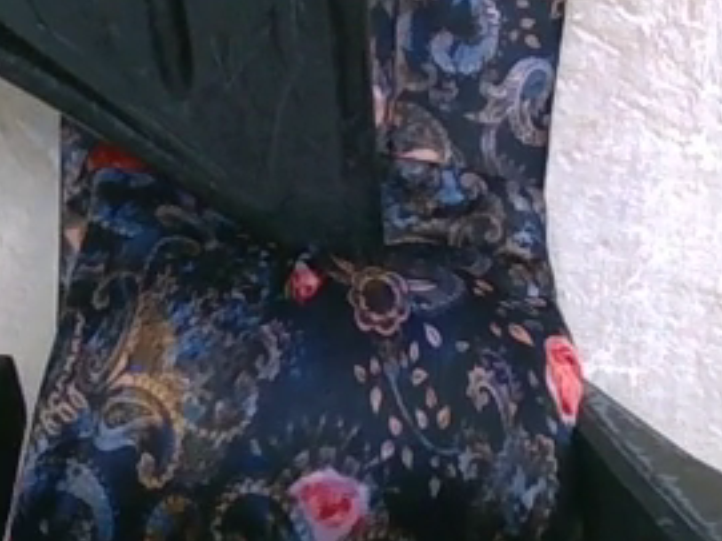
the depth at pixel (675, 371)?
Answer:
Roughly 184 mm.
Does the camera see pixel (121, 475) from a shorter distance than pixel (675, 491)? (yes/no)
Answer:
no
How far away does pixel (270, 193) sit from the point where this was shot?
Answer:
It's 143 mm away.
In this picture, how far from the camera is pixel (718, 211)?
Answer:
I'd estimate 186 mm.
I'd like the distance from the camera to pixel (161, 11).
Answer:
I'd estimate 130 mm.
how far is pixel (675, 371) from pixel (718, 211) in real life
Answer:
I'd say 27 mm.
